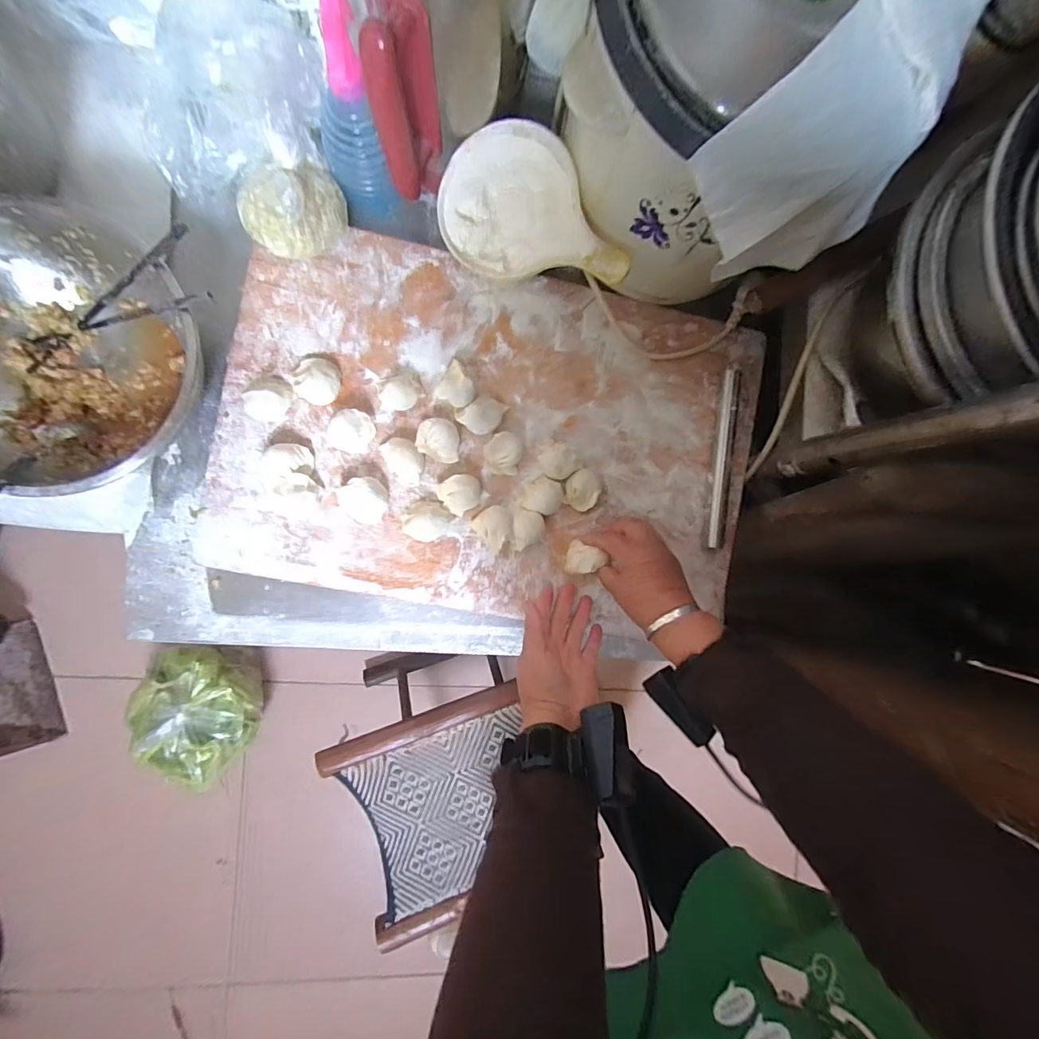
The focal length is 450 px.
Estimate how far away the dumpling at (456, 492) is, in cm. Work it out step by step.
Opposite edges: (444, 506), (478, 480)
Physical size ≈ 4.8 cm
Size in pixels = √((478 - 444)² + (506 - 480)²) = 43 px
Depth = focal length · physical size / size in pixels = 450 · 4.8 / 43 = 50.2 cm
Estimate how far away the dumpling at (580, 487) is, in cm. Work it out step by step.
Opposite edges: (582, 467), (582, 513)
Physical size ≈ 5.2 cm
Size in pixels = 513 - 467 = 46 px
Depth = focal length · physical size / size in pixels = 450 · 5.2 / 46 = 50.9 cm
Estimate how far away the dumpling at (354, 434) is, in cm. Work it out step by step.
Opposite edges: (325, 432), (376, 432)
Physical size ≈ 5.3 cm
Size in pixels = 376 - 325 = 51 px
Depth = focal length · physical size / size in pixels = 450 · 5.3 / 51 = 46.8 cm
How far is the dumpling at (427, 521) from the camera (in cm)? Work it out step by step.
Opposite edges: (401, 517), (454, 517)
Physical size ≈ 5.7 cm
Size in pixels = 454 - 401 = 53 px
Depth = focal length · physical size / size in pixels = 450 · 5.7 / 53 = 48.4 cm
